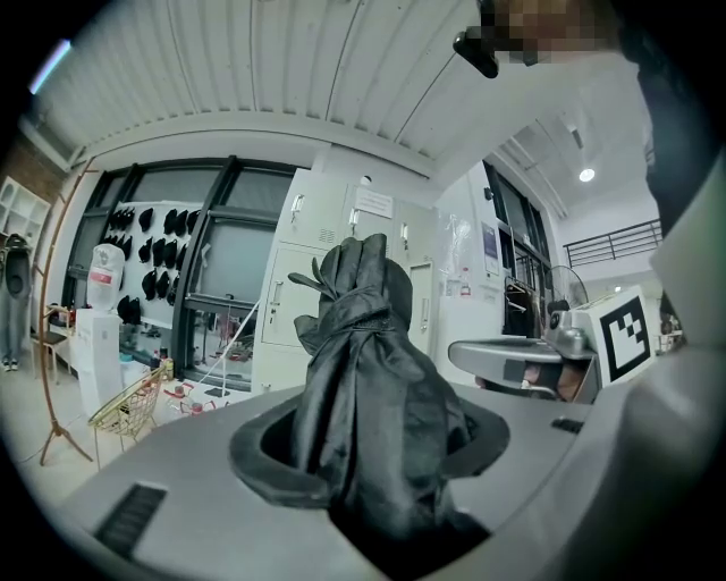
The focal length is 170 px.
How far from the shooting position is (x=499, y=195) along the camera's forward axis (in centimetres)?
269.5

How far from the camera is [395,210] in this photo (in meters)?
0.923

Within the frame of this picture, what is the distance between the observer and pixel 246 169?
4.762ft

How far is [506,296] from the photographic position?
1842mm

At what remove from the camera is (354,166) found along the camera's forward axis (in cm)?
141.3

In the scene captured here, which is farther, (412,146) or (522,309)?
(522,309)

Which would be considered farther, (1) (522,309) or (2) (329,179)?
(1) (522,309)

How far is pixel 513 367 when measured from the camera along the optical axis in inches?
4.29

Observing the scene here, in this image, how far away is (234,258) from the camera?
128.9 centimetres

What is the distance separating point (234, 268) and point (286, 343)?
3.603 ft

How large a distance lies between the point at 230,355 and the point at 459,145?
2873 millimetres

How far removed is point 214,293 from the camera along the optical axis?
3.948 feet

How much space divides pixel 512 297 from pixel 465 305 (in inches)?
59.51

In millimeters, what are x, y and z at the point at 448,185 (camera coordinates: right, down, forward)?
(945, -1196, 1645)

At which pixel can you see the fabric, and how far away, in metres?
(364,364), 0.081 metres

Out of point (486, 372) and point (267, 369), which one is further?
point (267, 369)

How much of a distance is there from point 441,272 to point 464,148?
1237 mm

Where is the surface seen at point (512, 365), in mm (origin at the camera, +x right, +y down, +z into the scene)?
(123, 63, 110)
